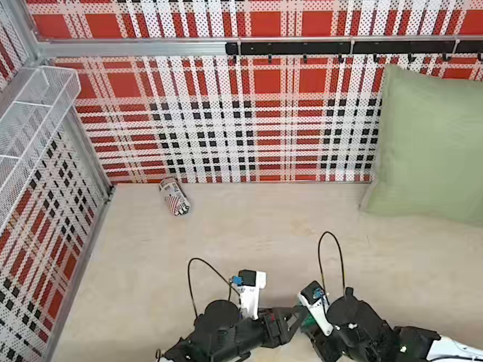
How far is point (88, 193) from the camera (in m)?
1.203
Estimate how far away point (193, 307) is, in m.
0.634
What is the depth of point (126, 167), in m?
1.229
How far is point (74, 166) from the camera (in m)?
1.123
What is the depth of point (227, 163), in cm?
123.7
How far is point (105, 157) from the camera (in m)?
1.191
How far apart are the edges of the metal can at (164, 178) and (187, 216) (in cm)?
15.6
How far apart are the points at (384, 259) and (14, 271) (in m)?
0.878
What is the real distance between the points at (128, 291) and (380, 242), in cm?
68.1
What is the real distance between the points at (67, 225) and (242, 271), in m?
0.603
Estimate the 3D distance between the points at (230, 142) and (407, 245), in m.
0.587
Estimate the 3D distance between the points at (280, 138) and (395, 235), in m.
0.433
